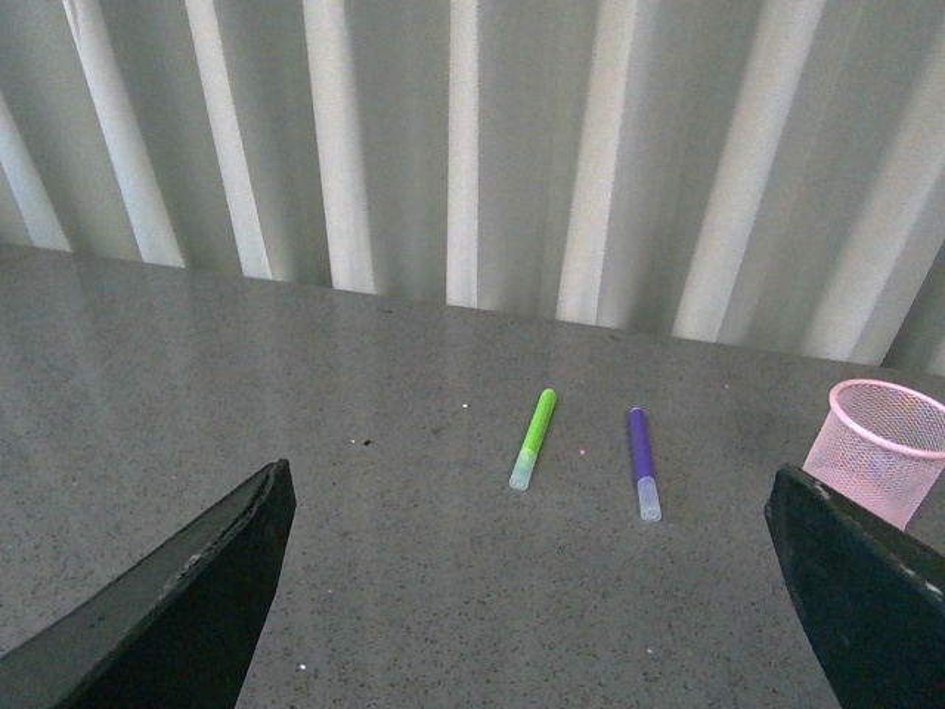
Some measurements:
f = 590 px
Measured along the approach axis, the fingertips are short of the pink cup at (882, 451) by 24.4 centimeters.
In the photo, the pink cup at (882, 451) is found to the right of the gripper.
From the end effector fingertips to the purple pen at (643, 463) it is 42.6 centimeters.
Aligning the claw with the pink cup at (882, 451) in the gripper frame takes 27.7 centimeters right and 18.7 centimeters down.
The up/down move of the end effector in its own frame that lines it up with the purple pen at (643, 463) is 25.4 centimeters down.
